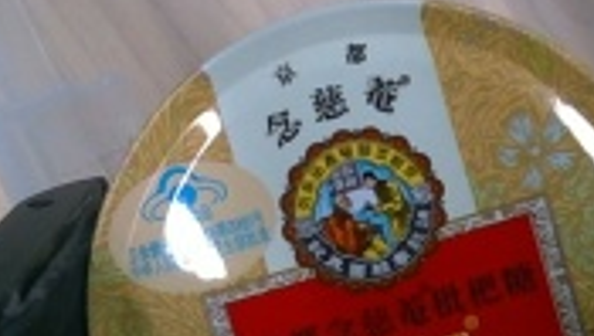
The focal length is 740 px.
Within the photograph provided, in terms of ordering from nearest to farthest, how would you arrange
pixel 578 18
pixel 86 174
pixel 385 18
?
pixel 385 18 < pixel 86 174 < pixel 578 18

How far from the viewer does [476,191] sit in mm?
79

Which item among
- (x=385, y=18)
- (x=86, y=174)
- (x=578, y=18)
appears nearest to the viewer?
(x=385, y=18)

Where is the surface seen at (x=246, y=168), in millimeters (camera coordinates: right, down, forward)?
(-5, 0, 80)

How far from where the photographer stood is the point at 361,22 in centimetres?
7.9

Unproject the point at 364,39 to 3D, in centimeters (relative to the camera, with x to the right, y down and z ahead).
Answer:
(0.7, -1.4, 7.9)

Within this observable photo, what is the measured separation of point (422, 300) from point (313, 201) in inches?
0.63

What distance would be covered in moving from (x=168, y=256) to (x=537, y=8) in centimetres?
19.1

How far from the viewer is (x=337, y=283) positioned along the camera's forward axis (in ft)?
0.262

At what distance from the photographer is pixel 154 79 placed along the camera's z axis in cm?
21.6

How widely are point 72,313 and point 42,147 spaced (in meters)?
0.141

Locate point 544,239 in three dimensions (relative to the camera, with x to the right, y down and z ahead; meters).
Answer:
(0.027, 0.008, 0.080)

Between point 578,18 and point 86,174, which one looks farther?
point 578,18

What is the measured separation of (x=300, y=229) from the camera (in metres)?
0.080

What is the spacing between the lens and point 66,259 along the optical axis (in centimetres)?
7.9

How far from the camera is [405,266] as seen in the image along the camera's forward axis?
8.0cm

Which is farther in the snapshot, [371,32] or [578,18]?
[578,18]

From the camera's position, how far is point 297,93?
0.260 feet

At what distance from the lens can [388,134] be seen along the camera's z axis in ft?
0.260

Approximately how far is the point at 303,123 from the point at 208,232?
0.051ft

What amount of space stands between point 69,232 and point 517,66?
53mm

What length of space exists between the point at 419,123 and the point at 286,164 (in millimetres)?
15
